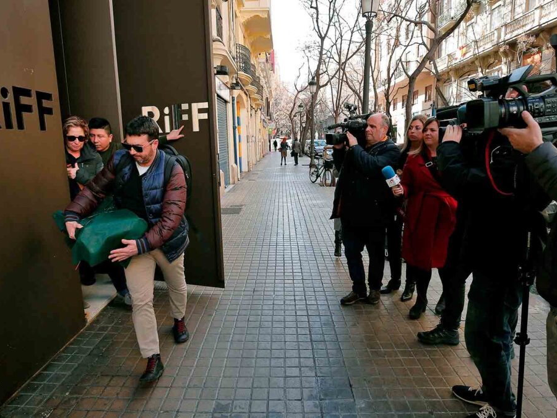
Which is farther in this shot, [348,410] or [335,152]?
[335,152]

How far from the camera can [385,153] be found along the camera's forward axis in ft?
12.9

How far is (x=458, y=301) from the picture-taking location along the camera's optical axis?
3.38 metres

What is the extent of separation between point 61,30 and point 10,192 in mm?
2348

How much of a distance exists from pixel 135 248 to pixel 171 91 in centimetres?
221

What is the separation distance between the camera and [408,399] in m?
2.80

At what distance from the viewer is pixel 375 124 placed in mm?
4042

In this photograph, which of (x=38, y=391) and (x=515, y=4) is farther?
(x=515, y=4)

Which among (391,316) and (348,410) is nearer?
(348,410)

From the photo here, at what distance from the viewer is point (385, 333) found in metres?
3.74

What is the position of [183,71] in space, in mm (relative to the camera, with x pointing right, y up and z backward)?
(-987, 1425, -4159)

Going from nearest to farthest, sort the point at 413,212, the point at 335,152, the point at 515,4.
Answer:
the point at 413,212, the point at 335,152, the point at 515,4

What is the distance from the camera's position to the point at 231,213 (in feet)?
32.4

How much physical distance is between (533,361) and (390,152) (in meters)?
2.11

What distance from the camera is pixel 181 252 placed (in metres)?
3.21

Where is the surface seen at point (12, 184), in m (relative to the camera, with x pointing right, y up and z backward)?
(-1.83, 0.17, -2.73)

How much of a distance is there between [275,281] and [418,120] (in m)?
2.54

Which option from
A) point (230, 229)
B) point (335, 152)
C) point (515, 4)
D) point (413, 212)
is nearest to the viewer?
point (413, 212)

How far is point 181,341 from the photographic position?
11.7 feet

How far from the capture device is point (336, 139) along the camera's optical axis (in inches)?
174

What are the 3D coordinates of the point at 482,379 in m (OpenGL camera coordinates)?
(1.30, -1.08, -2.60)

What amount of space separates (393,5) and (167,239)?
17858 mm

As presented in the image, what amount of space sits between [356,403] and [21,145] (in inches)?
116
